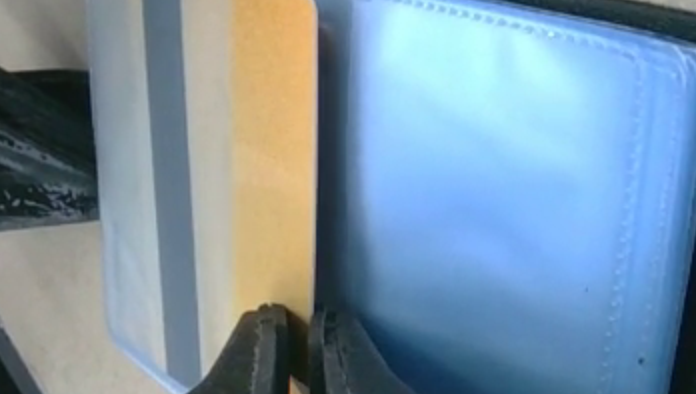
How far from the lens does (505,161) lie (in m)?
0.114

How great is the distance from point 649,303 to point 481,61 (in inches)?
1.43

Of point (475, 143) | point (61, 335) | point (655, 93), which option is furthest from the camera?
point (61, 335)

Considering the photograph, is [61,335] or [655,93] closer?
[655,93]

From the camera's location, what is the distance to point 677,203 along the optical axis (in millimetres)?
99

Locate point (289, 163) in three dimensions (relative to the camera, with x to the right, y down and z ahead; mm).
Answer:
(-10, -6, 141)

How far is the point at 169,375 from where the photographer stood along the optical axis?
18.6 cm

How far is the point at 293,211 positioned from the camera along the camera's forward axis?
0.143m

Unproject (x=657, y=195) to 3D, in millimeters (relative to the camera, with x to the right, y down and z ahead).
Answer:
(35, 0, 100)

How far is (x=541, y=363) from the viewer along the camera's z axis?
0.384 ft

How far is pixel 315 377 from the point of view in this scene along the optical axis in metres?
0.126

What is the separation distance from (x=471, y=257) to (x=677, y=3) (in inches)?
1.69

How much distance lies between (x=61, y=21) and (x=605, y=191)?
0.168 metres

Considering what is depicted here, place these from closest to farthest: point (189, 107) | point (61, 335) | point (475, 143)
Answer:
point (475, 143)
point (189, 107)
point (61, 335)

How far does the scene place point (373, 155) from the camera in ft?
0.433

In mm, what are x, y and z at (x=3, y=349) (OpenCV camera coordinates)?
(-137, 60, 344)

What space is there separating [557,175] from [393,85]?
0.096ft

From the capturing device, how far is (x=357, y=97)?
0.132 meters

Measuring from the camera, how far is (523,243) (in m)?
0.115

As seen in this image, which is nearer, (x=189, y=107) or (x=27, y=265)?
(x=189, y=107)

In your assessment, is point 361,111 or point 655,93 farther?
point 361,111

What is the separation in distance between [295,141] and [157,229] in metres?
0.051
